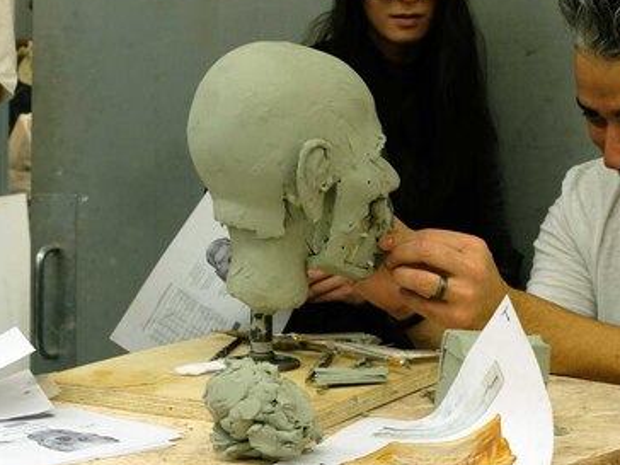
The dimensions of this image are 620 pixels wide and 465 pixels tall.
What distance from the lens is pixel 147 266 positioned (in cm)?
329

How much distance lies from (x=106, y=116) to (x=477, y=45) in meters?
1.08

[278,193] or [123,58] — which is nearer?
[278,193]

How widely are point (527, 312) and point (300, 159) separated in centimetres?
41

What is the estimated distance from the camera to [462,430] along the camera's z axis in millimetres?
1516

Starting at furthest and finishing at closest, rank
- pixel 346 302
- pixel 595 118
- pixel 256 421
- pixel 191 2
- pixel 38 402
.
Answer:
pixel 191 2, pixel 346 302, pixel 595 118, pixel 38 402, pixel 256 421

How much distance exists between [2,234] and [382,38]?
111cm

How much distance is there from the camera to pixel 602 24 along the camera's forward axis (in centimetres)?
201

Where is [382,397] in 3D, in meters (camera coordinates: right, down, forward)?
(0.10, 0.23, 1.82)

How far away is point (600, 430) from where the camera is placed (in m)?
1.59

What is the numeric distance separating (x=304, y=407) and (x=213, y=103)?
546mm

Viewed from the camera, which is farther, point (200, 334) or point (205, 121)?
point (200, 334)

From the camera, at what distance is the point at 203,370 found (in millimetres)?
1969

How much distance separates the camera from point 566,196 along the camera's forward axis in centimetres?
234

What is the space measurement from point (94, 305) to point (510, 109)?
4.08 ft

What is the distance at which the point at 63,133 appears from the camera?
3.37 m

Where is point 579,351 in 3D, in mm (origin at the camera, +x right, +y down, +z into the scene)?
(401, 178, 1876)

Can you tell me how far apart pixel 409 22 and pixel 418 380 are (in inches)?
37.0

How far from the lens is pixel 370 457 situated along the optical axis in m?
1.47

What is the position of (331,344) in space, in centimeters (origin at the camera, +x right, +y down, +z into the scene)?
(4, 19, 212)

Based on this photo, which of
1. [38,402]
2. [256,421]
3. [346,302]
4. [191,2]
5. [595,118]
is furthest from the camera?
[191,2]

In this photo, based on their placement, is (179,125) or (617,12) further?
(179,125)

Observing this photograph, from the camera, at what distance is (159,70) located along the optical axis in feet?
10.6
